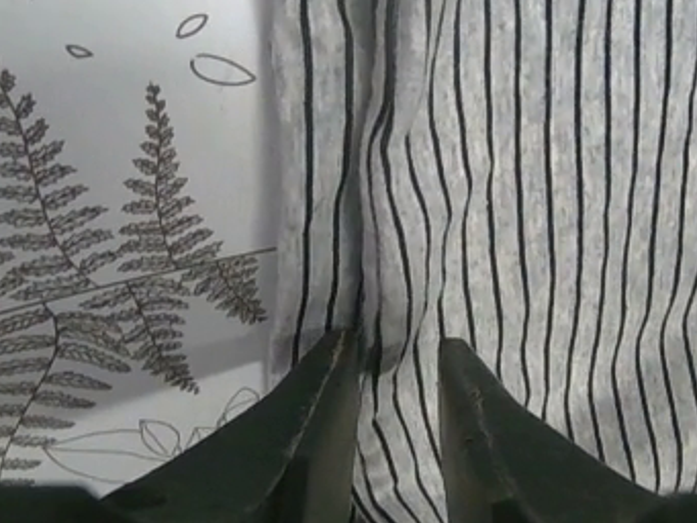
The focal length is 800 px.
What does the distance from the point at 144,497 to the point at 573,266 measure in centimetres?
11.2

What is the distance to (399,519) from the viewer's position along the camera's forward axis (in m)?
0.18

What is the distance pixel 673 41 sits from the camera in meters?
0.14

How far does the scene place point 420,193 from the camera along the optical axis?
0.464 feet

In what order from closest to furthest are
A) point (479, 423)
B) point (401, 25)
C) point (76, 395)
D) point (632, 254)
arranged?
point (479, 423) → point (401, 25) → point (76, 395) → point (632, 254)

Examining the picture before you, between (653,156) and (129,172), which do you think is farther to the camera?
(653,156)

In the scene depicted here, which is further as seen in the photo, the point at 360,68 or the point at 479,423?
the point at 360,68

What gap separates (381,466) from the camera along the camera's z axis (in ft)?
0.57

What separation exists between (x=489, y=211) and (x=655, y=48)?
42 mm

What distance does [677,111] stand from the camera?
5.88 inches

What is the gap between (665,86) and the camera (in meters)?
0.15

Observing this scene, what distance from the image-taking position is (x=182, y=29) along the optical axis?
11.6 centimetres

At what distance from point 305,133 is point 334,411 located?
48 mm

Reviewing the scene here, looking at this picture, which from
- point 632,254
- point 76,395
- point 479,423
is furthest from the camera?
point 632,254

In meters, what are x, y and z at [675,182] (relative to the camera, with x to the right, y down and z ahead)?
(0.067, -0.016, 0.159)

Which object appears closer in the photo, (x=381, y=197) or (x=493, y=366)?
(x=381, y=197)

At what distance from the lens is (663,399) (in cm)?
19.5

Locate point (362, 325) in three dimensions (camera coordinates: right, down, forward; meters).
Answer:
(0.003, 0.012, 0.156)

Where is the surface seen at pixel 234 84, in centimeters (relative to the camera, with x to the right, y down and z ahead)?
(-1.7, -2.7, 12.3)

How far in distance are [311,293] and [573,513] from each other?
0.277 ft

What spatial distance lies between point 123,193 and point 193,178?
0.036 feet

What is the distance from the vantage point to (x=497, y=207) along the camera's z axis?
15.0 centimetres
